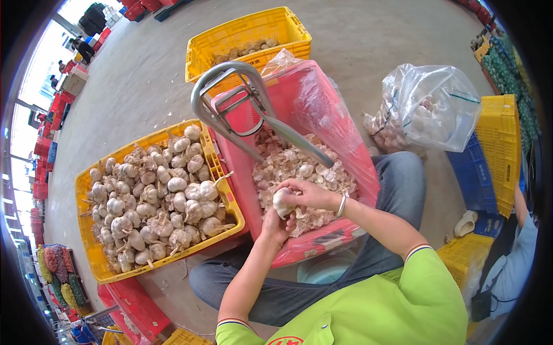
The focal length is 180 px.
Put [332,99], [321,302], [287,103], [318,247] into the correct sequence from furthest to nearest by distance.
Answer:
[287,103] > [332,99] > [318,247] > [321,302]

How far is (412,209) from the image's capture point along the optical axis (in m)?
0.293

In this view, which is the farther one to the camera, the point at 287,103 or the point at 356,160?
the point at 287,103

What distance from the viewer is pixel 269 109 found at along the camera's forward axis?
40.0 cm

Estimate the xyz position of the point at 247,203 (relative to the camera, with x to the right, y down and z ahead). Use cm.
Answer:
(-8.4, 8.8, 53.0)

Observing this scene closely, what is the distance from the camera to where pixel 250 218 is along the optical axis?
20.00 inches

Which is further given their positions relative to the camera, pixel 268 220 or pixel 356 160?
pixel 356 160

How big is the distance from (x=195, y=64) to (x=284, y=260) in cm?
94.8

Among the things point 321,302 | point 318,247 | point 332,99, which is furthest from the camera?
point 332,99

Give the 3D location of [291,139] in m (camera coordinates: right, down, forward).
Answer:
(0.028, -0.062, 0.307)

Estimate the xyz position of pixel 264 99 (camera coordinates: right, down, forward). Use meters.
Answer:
(-0.022, -0.159, 0.351)

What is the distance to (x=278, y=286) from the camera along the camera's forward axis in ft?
1.372

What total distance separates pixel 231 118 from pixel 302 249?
509 mm

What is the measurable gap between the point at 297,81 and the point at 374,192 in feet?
1.549

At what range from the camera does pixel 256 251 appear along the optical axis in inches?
14.23

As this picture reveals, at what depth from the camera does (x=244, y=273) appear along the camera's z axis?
337mm

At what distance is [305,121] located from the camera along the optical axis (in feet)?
2.081

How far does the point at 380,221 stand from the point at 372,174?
209 mm

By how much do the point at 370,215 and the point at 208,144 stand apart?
487mm

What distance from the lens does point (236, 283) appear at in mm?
328

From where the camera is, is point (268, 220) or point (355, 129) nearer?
point (268, 220)

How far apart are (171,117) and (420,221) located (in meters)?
1.375

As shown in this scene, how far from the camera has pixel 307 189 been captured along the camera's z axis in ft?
1.226
